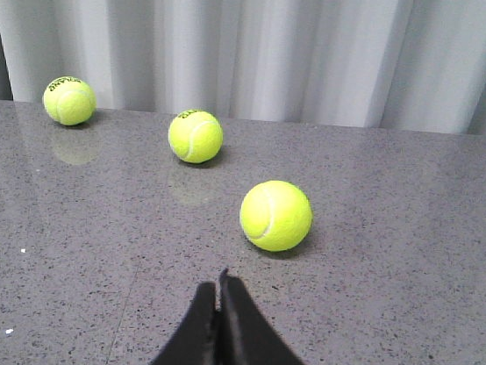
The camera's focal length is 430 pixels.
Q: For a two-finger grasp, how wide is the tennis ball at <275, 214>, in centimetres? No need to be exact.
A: ~6 cm.
